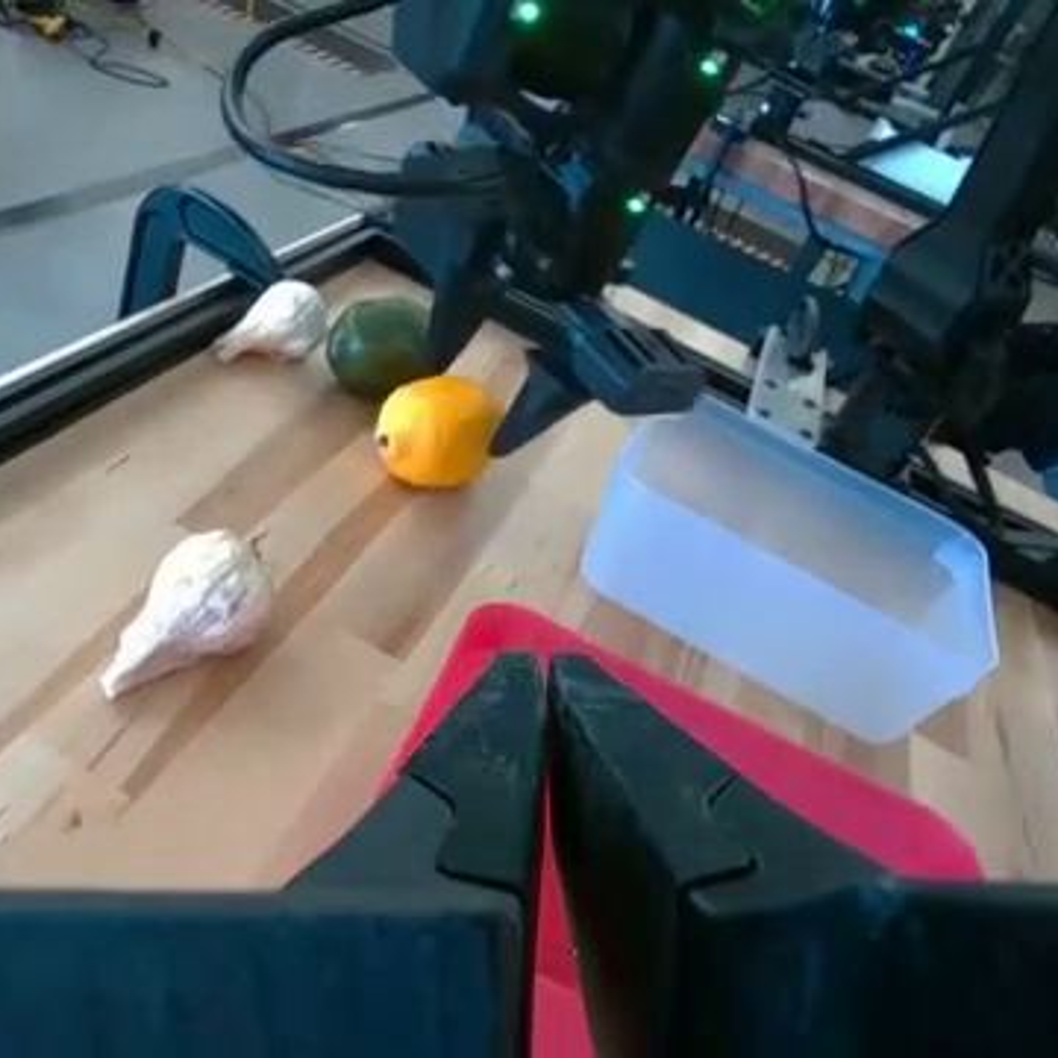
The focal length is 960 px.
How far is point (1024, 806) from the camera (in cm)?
44.5
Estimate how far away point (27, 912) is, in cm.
3.4
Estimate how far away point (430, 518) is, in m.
0.46
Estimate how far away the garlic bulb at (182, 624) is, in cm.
33.6
